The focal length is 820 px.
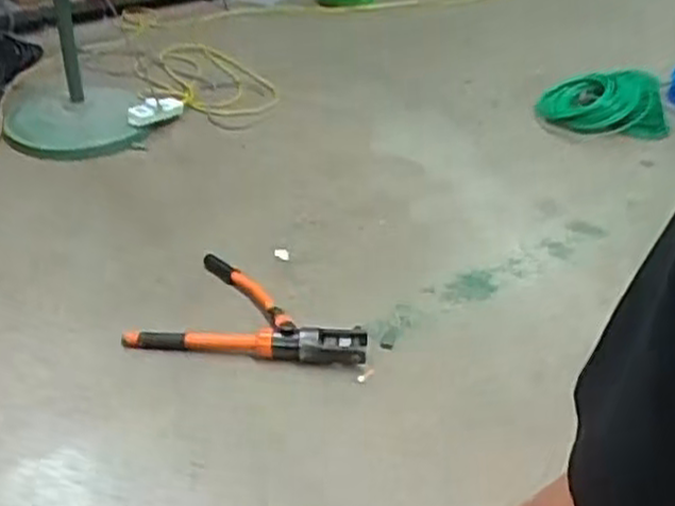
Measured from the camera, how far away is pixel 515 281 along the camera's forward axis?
5.806 feet

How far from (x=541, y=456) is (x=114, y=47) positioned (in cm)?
188.4

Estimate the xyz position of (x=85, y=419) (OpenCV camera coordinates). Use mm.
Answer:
(-419, 276, 1359)

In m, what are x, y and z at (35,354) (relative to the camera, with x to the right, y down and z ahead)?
(-0.543, 0.183, 1.473)

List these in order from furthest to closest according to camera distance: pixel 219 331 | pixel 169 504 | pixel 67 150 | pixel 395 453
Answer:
pixel 67 150, pixel 219 331, pixel 395 453, pixel 169 504

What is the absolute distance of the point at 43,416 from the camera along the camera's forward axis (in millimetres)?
1352

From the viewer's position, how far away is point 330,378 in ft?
4.763

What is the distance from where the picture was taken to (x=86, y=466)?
50.97 inches

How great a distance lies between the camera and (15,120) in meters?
2.199

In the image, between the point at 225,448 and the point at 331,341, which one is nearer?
the point at 225,448

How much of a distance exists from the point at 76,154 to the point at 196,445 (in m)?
1.219

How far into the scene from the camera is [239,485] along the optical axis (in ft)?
4.148

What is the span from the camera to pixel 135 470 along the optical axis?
4.238 ft

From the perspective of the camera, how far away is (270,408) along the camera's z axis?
139.1 cm

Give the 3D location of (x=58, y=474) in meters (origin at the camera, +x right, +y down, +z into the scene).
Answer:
(-0.434, 0.345, 1.274)

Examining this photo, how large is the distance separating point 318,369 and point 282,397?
87mm

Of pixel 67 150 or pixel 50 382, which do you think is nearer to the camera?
pixel 50 382

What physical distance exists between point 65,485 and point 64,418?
0.129 meters

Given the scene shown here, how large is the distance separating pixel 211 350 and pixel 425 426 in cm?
41.6

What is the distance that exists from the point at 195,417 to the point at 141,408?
0.092m

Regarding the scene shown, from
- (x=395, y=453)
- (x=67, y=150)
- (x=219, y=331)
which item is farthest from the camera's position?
(x=67, y=150)

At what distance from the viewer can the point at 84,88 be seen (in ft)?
7.056

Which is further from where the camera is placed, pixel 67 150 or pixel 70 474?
pixel 67 150
